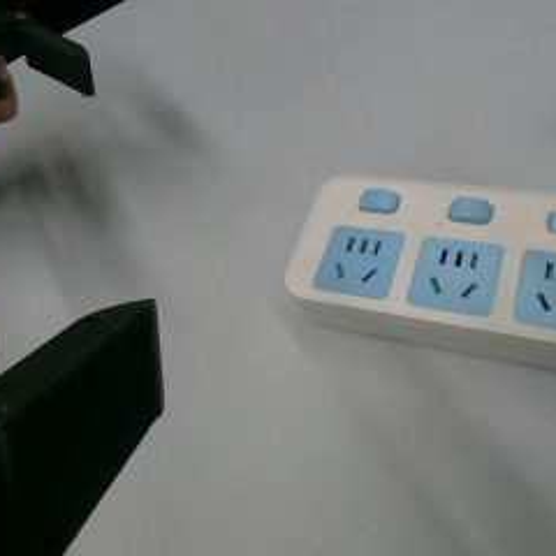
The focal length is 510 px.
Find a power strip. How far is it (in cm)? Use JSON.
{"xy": [522, 276], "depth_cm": 20.0}
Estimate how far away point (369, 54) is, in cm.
34.2
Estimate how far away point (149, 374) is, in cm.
8.7
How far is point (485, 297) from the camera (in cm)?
19.9
